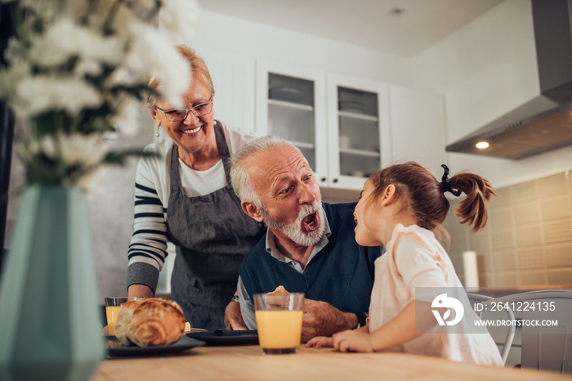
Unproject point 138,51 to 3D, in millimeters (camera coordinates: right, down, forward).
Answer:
(-138, -130, 427)

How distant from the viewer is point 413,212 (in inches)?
49.6

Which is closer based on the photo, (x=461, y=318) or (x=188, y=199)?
(x=461, y=318)

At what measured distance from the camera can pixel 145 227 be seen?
1.80 meters

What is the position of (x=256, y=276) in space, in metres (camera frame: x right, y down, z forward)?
(-0.09, 0.28, 1.49)

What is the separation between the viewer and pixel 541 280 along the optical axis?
297 centimetres

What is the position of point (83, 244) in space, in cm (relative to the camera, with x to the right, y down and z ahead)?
(-19, 5, 44)

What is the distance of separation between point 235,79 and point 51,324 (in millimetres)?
2948

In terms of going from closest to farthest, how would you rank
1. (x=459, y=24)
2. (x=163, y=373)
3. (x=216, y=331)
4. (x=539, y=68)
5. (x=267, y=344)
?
(x=163, y=373) → (x=267, y=344) → (x=216, y=331) → (x=539, y=68) → (x=459, y=24)

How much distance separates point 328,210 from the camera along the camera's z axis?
61.7 inches

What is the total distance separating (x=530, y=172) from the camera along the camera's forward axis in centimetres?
313

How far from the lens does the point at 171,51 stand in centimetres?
43

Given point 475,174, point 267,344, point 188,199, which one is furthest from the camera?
point 188,199

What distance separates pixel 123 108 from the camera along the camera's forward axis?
45 centimetres

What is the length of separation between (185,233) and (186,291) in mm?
303

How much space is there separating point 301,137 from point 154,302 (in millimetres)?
2785

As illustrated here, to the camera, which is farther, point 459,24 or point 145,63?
point 459,24

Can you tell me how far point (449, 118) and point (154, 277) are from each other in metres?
3.08

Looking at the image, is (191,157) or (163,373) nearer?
(163,373)

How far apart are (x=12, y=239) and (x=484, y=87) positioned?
3.70m

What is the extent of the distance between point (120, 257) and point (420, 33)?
2.92m

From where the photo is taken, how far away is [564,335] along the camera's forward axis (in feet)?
3.62

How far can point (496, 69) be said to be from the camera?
11.3ft
